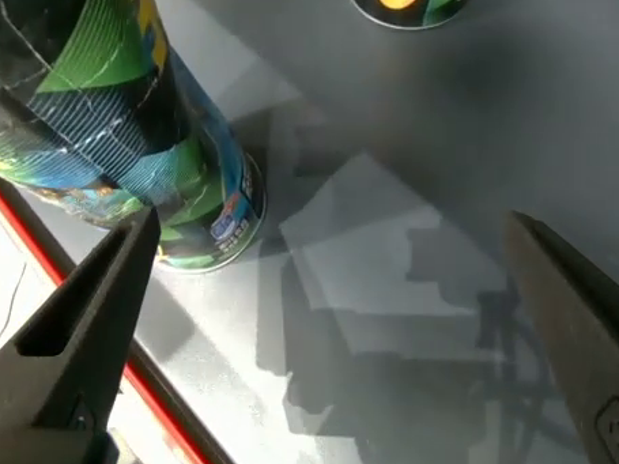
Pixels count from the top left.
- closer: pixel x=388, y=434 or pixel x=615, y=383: Pixel x=615, y=383
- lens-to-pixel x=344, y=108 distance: 9.3 inches
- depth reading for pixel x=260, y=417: 7.7 inches
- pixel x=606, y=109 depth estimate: 8.8 inches
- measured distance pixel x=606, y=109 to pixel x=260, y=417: 8.9 inches
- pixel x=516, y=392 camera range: 7.5 inches
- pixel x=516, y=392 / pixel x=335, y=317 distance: 3.3 inches
